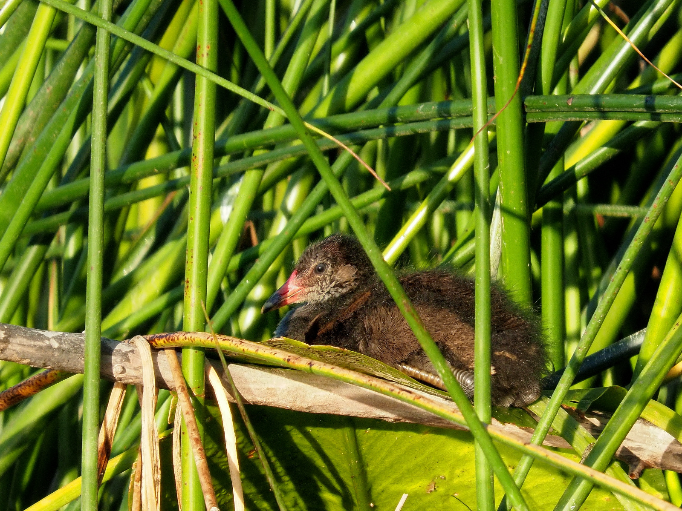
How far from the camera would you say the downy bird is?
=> About 0.410 m.
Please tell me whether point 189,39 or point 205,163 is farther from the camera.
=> Point 189,39.
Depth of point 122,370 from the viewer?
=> About 0.334 m.
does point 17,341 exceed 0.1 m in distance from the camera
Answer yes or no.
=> Yes.
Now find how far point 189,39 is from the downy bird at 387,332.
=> About 0.186 m.
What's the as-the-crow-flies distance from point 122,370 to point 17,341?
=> About 0.037 m.
